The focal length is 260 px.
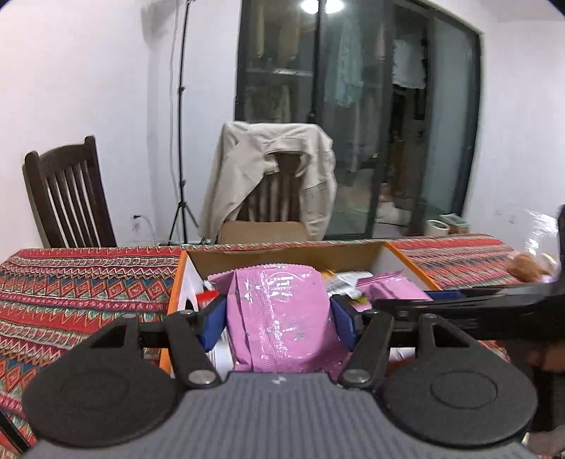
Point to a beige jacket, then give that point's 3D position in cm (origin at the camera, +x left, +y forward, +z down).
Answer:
(268, 169), at (5.1, 110.5, -28.1)

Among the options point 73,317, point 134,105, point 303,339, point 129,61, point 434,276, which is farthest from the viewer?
point 134,105

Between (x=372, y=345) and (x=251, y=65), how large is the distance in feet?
6.640

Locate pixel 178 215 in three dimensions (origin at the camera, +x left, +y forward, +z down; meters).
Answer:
(0.648, 1.592, -0.127)

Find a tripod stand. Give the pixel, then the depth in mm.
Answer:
(180,141), 1388 mm

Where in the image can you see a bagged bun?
[526,265]

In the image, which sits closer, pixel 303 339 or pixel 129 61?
pixel 303 339

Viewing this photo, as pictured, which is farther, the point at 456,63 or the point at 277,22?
the point at 456,63

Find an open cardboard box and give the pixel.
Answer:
(282, 252)

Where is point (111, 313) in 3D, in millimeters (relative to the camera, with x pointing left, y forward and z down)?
(242, 311, 111)

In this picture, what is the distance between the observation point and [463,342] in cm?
6.7

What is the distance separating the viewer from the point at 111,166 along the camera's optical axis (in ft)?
3.301

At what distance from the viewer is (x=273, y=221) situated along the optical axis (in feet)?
3.999

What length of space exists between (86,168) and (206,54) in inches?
43.34

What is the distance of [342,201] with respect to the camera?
7.419 feet

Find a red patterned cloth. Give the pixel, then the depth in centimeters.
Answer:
[71,289], 33.8 centimeters

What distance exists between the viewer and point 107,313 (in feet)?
1.017

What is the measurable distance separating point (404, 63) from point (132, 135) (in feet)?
8.779

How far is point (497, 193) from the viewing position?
191.3 centimetres

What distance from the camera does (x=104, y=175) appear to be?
943 millimetres

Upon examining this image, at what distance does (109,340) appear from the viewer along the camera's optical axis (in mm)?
74

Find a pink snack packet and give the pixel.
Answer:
(282, 317)

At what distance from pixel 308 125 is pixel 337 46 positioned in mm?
1448
